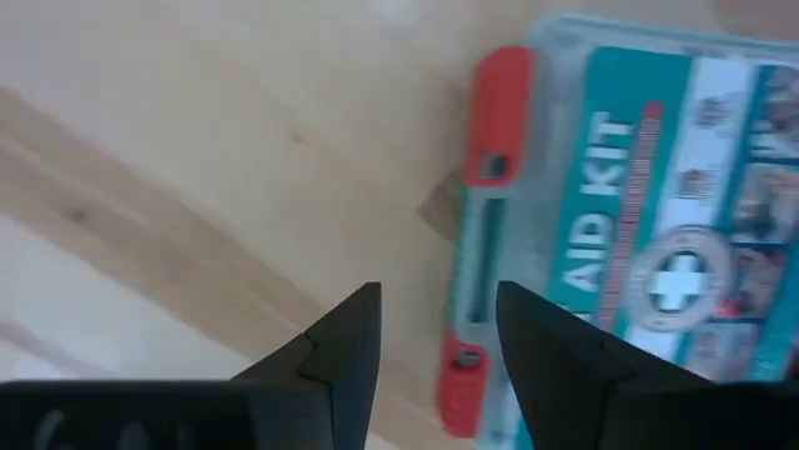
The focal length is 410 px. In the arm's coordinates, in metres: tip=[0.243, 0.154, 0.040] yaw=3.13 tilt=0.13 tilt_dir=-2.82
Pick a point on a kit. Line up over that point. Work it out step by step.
Kit: at (631, 238)
Going straight down, the gripper lands at: (411, 232)
Offset right in the picture ≈ 0.056 m
Offset up in the picture ≈ 0.014 m
Picture right, in the arm's axes = (cos(yaw), sin(yaw)) = (cos(3.13), sin(3.13)) = (-1.000, 0.012)
Picture up, in the arm's axes = (-sin(yaw), cos(yaw)) = (-0.012, -1.000)
Move = offset right * picture right + offset up * picture up = 0.056 * (-1.000, 0.012) + 0.014 * (-0.012, -1.000) = (-0.056, -0.013) m
Target = tip + move = (0.243, 0.154) + (-0.056, -0.013) = (0.187, 0.141) m
Length of the move = sqrt((-0.056)^2 + (-0.013)^2) = 0.057 m
Lined up before the move (within 0.02 m)? 0.057 >= 0.02, so no
